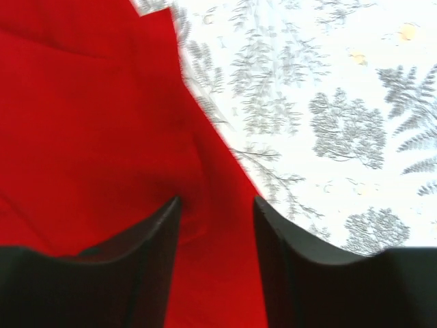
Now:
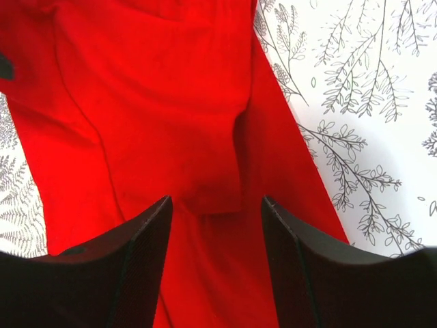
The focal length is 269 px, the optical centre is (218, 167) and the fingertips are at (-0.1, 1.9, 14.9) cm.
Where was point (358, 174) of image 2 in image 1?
[279, 178]
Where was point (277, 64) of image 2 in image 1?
[201, 97]
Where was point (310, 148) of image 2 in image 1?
[242, 166]
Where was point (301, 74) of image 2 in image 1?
[223, 105]
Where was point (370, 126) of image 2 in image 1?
[280, 141]
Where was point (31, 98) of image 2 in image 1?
out of view
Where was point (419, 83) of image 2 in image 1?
[304, 107]
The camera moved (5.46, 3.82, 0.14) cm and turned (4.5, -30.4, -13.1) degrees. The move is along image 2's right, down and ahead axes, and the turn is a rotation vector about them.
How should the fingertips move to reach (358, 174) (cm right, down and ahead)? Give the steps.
In image 1: (279, 178)
Lens distortion: small
Without the rotation = (279, 178) rotated by (-4.5, 30.4, 13.1) degrees = (461, 246)
Shift in x = 461 - 358 = 103 px
Pixels from centre = 461 - 218 = 243 px
Depth = (focal length × move right - pixels from centre × move ahead) / shift = (269 × 5.46 - 243 × 0.14) / 103 = (1468.74 - 34.02) / 103 = 1434.72 / 103 = 13.9 cm
Right of the camera = (x - centre x) × depth / focal length = (358 - 218) × 13.9 / 269 = 7.2 cm
Down from the camera = (y - centre y) × depth / focal length = (174 - 167) × 13.9 / 269 = 0.4 cm
Offset = (right, down, depth) - fingertips = (7.2, 0.4, 13.9) - (-0.1, 1.9, 14.9) = (7.3, -1.5, -1.0) cm
Between the fingers? no
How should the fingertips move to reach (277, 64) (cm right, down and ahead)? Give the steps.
In image 1: (201, 97)
Lens distortion: small
Without the rotation = (201, 97) rotated by (-4.5, 30.4, 13.1) degrees = (368, 127)
Shift in x = 368 - 277 = 91 px
Pixels from centre = 368 - 218 = 150 px
Depth = (focal length × move right - pixels from centre × move ahead) / shift = (269 × 5.46 - 150 × 0.14) / 91 = (1468.74 - 21) / 91 = 1447.74 / 91 = 15.9 cm
Right of the camera = (x - centre x) × depth / focal length = (277 - 218) × 15.9 / 269 = 3.5 cm
Down from the camera = (y - centre y) × depth / focal length = (64 - 167) × 15.9 / 269 = -6.1 cm
Offset = (right, down, depth) - fingertips = (3.5, -6.1, 15.9) - (-0.1, 1.9, 14.9) = (3.6, -8.0, 1.0) cm
Between the fingers? no
